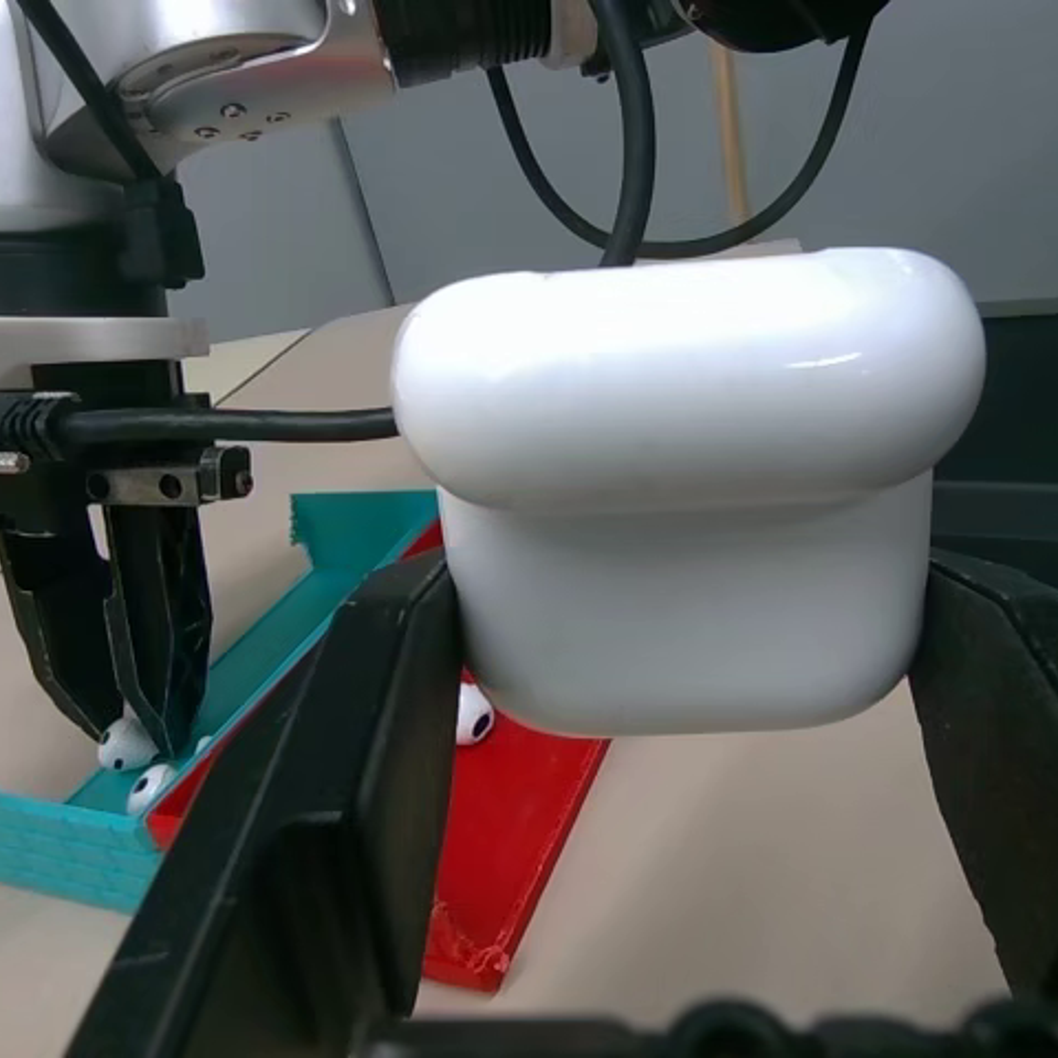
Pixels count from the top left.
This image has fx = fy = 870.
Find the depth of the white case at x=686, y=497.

7.4 centimetres.

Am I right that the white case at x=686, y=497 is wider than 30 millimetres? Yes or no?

Yes.

